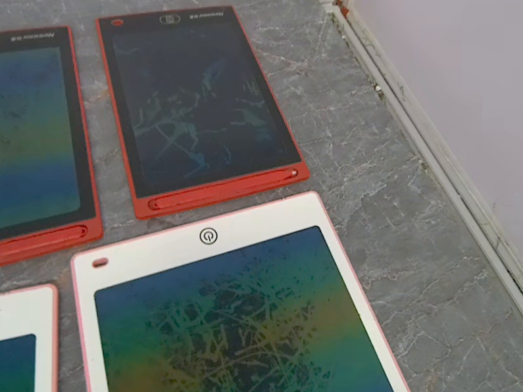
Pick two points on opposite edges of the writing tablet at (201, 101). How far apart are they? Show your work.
Actual span ≈ 14.6 cm
Opposite edges: (117, 119), (270, 88)
Span in the image = √((270 − 117)² + (119 − 88)²) = 156 px
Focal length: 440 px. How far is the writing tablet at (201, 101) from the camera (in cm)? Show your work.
Depth = focal length × actual span / span in the image = 440 × 14.6 / 156 = 41.2 cm
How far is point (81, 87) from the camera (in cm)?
40.1
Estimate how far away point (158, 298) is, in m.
0.303
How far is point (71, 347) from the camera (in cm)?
28.2
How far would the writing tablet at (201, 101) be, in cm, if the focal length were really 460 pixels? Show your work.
Depth = focal length × actual span / span in the image = 460 × 14.6 / 156 = 43.1 cm
